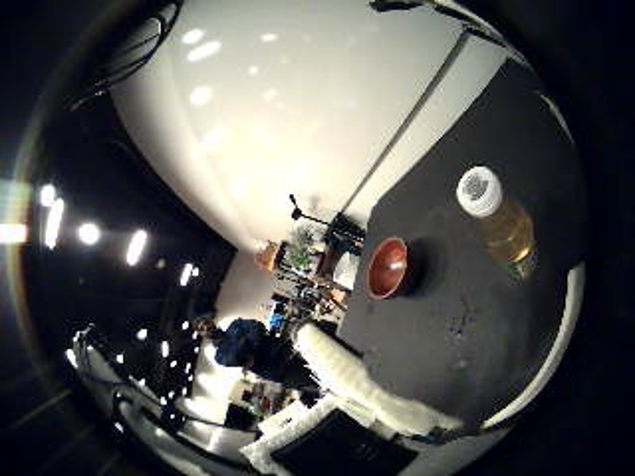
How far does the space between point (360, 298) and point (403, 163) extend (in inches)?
27.47

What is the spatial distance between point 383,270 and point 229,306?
802.1cm

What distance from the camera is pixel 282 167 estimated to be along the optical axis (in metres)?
1.00

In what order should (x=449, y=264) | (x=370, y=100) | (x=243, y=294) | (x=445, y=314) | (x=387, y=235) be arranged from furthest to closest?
(x=243, y=294), (x=387, y=235), (x=370, y=100), (x=449, y=264), (x=445, y=314)

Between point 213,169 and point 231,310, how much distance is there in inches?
284.10

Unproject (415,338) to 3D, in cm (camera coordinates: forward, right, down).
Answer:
(28.9, 24.7, 26.0)

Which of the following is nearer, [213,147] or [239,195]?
[213,147]

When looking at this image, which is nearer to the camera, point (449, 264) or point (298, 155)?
point (449, 264)

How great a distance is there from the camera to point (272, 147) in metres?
0.85

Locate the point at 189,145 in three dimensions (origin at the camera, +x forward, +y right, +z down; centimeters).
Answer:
(103.1, -120.5, -84.1)

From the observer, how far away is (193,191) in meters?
2.12

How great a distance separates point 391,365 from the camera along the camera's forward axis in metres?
0.30

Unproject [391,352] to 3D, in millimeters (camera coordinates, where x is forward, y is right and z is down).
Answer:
(335, 213, 335)

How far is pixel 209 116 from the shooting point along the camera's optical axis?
2.259ft

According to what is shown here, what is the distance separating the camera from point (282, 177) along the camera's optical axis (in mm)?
1105

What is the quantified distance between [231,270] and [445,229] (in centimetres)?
808.3

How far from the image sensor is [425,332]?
0.27 metres

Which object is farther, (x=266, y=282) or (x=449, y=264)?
(x=266, y=282)

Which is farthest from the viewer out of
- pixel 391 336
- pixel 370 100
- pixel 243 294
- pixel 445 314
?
pixel 243 294

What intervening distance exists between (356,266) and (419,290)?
3.110ft

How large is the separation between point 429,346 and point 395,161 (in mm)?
767

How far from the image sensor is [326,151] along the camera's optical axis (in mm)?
770

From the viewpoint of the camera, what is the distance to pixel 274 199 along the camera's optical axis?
4.825ft
